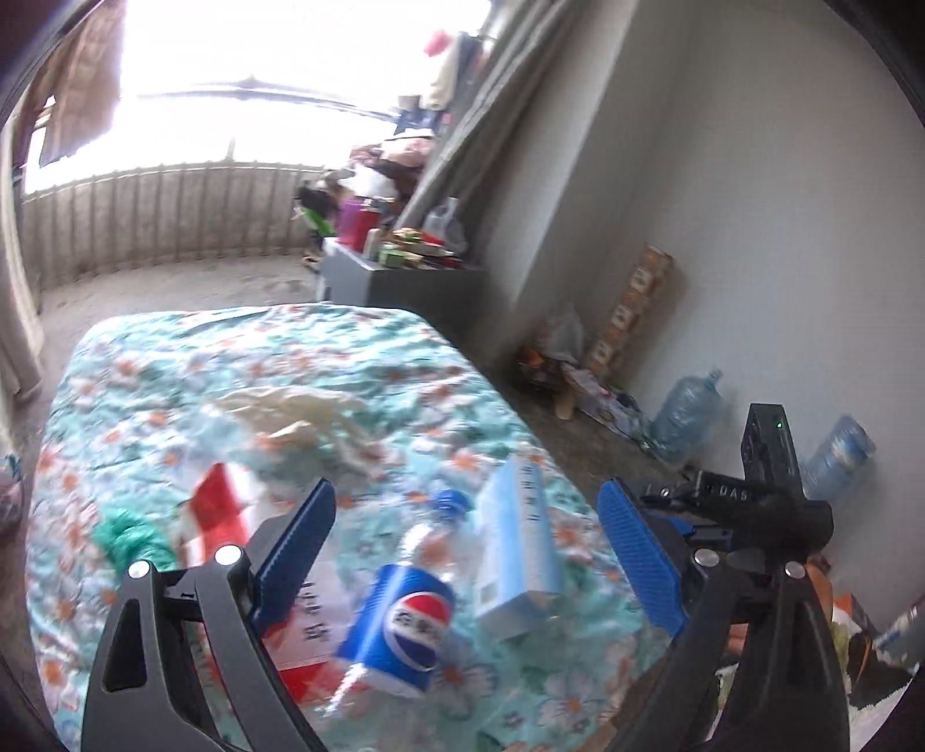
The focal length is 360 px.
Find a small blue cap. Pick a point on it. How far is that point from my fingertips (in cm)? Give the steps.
Where the fingertips would meet: pixel (462, 481), depth ≈ 13.1 cm
Small blue cap: pixel (451, 502), depth ≈ 31.0 cm
Ahead = object depth - fingertip depth = 31.0 - 13.1 = 17.9 cm
Right of the fingertips ≈ -1.1 cm
Down from the fingertips ≈ 6.8 cm
Straight-line distance = √(ahead² + right² + down²) = √(17.9² + (-1.1)² + 6.8²) = 19.2 cm
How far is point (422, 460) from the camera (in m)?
0.38
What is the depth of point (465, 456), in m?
0.41
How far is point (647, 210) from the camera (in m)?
1.54
